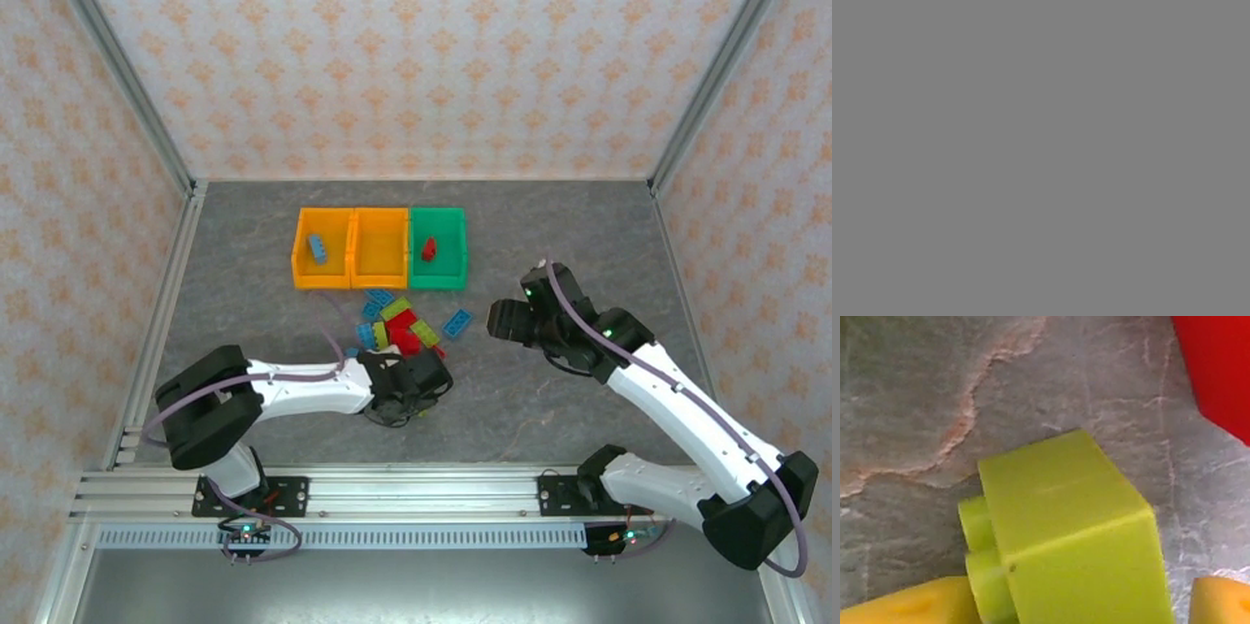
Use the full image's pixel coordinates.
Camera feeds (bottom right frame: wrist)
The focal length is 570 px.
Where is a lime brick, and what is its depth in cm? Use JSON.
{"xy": [1063, 525], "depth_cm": 6.7}
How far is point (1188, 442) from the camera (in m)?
0.10
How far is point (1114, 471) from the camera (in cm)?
7.9
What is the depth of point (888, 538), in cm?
9.4
